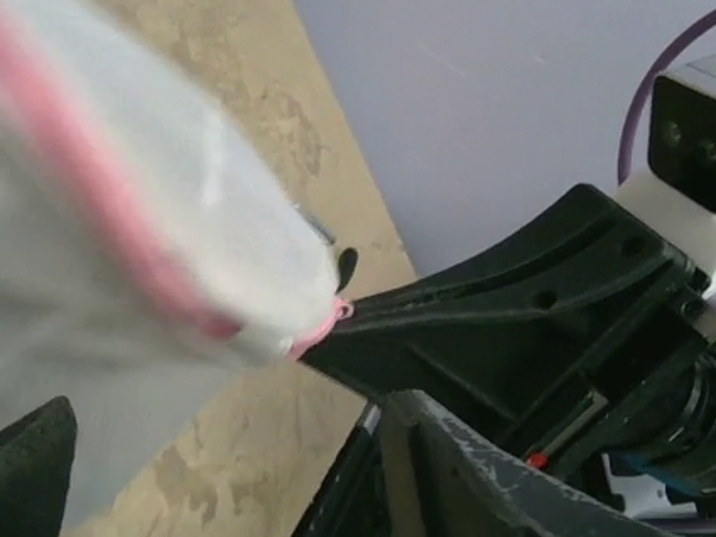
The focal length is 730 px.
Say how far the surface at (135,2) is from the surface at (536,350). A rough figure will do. Roughly 13 inches.
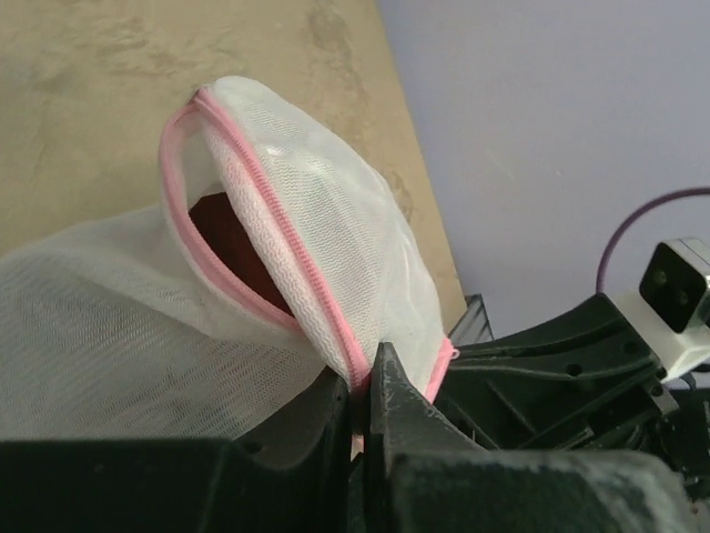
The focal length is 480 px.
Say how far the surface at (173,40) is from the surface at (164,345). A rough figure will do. Roughly 12 inches.
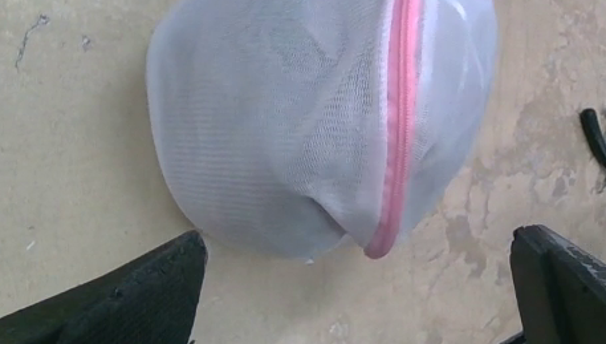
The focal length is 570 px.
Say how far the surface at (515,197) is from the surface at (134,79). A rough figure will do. Roughly 11 inches.
